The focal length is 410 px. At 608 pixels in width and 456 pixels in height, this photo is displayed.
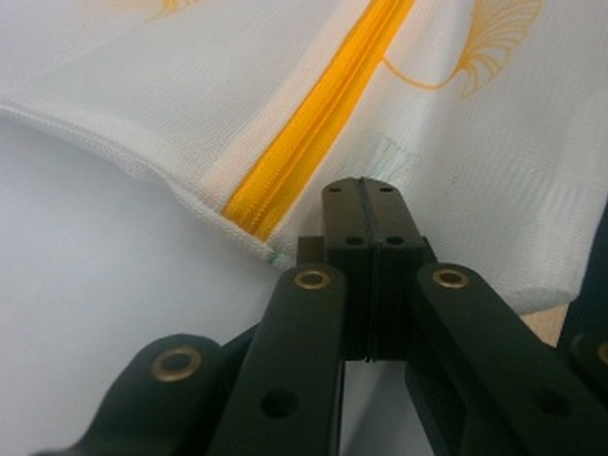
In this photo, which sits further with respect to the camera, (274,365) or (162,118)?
(162,118)

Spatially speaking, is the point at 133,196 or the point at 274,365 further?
the point at 133,196

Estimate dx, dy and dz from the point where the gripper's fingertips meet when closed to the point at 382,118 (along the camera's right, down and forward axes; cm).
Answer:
(0.5, -3.7, 0.3)

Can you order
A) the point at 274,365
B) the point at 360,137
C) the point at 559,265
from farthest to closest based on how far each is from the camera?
the point at 360,137, the point at 559,265, the point at 274,365

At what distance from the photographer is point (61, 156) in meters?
0.125

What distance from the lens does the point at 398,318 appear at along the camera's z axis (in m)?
0.081

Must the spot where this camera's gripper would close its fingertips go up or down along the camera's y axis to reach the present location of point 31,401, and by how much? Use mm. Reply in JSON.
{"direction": "down", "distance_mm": 33}

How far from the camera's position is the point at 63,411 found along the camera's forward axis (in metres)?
0.094

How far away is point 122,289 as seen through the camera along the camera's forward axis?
0.349 feet

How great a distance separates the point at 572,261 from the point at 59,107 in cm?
14.4

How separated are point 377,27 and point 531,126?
0.205 ft

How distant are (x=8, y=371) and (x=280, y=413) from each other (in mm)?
81

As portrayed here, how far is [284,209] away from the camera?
0.099 meters

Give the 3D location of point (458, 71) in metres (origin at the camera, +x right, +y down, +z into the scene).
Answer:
(0.049, -0.049, 0.125)

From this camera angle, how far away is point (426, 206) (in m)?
0.101

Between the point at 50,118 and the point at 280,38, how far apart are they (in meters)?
0.075

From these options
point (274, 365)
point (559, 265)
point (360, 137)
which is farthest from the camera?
point (360, 137)

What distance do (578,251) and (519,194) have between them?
1.8 cm

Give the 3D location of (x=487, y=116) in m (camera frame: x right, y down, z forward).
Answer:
(0.051, -0.031, 0.111)

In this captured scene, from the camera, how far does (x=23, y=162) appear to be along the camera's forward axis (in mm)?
125

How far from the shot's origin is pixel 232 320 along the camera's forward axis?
10.2cm

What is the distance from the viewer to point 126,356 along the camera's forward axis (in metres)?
0.099

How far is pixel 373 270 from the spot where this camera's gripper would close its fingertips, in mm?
33

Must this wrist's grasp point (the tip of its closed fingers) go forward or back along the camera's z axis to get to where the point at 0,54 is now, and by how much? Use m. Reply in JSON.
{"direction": "forward", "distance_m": 0.027}

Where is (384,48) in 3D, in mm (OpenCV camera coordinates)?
(26, -58, 131)

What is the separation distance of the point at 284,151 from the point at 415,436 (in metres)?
0.072

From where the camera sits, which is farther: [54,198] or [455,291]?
[54,198]
